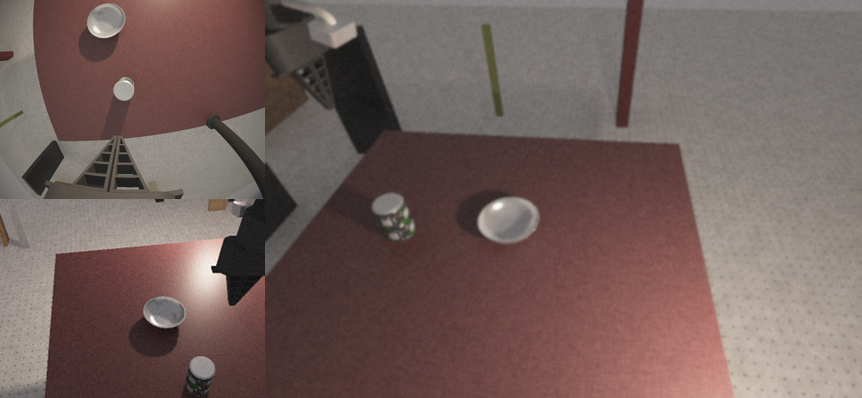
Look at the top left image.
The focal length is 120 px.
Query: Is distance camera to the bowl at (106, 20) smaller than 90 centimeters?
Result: yes
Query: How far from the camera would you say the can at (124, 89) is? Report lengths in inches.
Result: 16.5
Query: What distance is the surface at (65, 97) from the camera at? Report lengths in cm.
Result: 54.6
